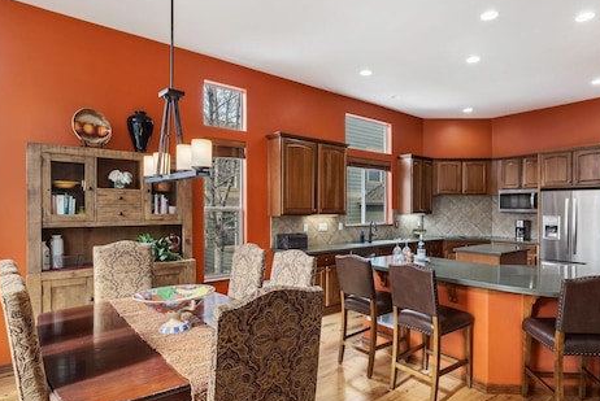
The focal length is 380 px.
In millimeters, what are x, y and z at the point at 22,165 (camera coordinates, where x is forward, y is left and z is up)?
(3625, 2373, 293)

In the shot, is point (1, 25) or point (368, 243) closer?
point (1, 25)

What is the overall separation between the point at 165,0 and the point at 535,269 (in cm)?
398

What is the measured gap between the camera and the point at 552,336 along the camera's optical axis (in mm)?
2215

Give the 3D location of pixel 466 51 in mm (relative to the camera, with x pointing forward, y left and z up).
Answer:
(4109, -1872, 1661)

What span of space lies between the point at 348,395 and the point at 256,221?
2.56 meters

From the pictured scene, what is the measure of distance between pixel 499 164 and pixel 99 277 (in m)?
6.35

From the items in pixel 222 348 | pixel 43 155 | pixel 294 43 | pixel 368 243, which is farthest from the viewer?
pixel 368 243

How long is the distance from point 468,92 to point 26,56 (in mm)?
5254

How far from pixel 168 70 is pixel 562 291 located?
4209mm

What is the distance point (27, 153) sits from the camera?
3.40m

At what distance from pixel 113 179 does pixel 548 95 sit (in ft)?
19.6

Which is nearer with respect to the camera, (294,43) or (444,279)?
(444,279)

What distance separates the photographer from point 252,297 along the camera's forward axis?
1.31 m

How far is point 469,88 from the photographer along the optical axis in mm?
5348

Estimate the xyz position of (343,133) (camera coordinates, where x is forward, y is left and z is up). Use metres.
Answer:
(5.97, -0.71, 1.05)

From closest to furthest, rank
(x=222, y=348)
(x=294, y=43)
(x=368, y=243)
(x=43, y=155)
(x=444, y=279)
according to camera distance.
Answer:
(x=222, y=348)
(x=444, y=279)
(x=43, y=155)
(x=294, y=43)
(x=368, y=243)

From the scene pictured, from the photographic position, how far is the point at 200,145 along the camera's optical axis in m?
2.28

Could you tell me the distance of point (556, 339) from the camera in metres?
2.15

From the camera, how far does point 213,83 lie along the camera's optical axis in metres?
4.69

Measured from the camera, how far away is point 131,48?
418cm

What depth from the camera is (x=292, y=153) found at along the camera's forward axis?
16.2ft

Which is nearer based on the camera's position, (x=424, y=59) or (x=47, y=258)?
(x=47, y=258)
